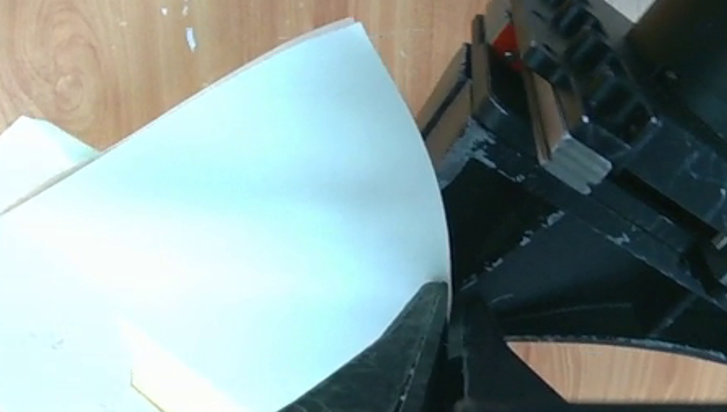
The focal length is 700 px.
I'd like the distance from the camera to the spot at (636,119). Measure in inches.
3.9 in or so.
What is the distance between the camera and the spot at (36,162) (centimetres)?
Estimated at 29.7 cm.
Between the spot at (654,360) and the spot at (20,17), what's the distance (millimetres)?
Roughly 332 mm.
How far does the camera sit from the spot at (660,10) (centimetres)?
It's roughly 12.7 cm from the lens.
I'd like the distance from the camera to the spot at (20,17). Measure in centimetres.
About 28.1 cm.
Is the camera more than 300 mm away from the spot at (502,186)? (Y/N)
N.
